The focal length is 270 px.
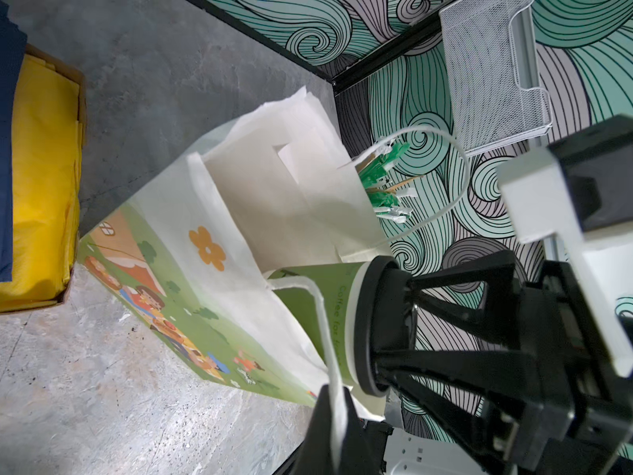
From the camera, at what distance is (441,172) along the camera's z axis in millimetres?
646

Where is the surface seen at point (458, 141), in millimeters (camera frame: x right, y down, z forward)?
(294, -184, 536)

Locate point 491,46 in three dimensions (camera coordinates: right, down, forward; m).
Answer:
(0.331, -0.338, 0.493)

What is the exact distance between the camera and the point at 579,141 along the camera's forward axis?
0.307 feet

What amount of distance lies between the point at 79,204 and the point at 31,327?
11.7 cm

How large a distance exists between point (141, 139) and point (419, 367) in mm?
395

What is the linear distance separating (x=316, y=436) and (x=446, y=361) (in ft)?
0.283

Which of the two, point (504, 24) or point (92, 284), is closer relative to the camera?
point (92, 284)

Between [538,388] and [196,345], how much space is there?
0.802 ft

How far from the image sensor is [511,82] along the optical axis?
48.1 cm

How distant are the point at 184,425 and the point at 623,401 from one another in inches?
15.99

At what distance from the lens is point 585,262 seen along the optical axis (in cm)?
9.6

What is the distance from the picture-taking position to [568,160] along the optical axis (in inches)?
3.55

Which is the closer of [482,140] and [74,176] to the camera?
[74,176]

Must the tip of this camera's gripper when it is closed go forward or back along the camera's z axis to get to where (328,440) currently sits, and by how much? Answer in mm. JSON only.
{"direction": "back", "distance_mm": 26}

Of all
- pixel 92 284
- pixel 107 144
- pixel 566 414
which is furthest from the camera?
pixel 107 144

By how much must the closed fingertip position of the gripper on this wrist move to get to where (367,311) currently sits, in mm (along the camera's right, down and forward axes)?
(26, -13, 60)

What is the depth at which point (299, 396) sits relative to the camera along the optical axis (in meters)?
0.176

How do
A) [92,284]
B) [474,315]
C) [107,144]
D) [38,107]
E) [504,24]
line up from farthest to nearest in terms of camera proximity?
1. [504,24]
2. [107,144]
3. [92,284]
4. [38,107]
5. [474,315]

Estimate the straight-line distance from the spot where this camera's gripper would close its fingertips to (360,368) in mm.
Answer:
65

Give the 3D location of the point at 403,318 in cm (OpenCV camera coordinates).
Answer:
(5.3, 4.7, 15.9)

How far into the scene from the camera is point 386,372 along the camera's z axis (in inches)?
5.94

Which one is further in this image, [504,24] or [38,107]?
[504,24]

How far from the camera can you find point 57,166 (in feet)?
0.881

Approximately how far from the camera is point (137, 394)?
308 mm

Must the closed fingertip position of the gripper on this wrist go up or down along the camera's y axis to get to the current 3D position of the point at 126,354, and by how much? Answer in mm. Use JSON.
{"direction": "down", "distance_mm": 70}

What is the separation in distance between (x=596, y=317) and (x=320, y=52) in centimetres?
73.7
